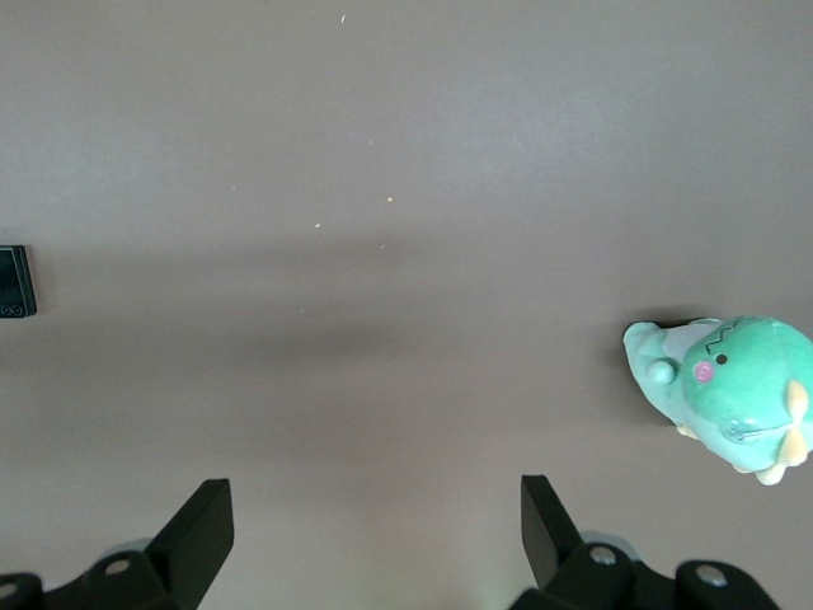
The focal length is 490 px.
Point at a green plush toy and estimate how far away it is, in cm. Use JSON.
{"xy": [731, 388], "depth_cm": 37.6}
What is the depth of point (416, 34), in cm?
47.3
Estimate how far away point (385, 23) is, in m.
0.473
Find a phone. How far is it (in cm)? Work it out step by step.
Pixel: (17, 281)
Edge pixels: (18, 245), (18, 318)
Span in pixels = 318 - 245 = 73 px
True span ≈ 8.5 cm
Depth = focal length · true span / span in pixels = 490 · 8.5 / 73 = 57.1 cm
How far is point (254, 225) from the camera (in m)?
0.533
